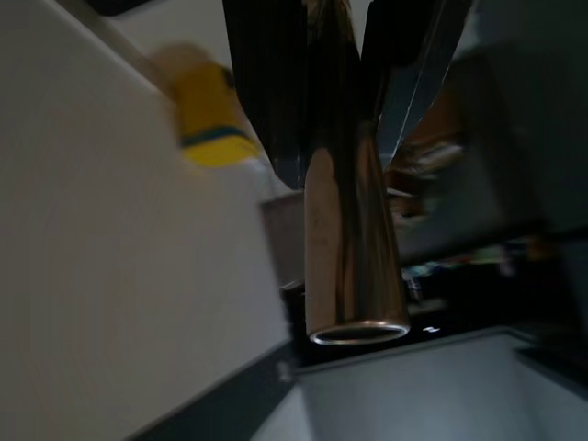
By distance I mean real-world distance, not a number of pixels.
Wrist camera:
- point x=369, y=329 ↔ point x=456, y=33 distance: 55 mm.
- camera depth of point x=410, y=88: 68 mm.
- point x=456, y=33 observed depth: 63 mm.
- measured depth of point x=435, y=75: 67 mm.
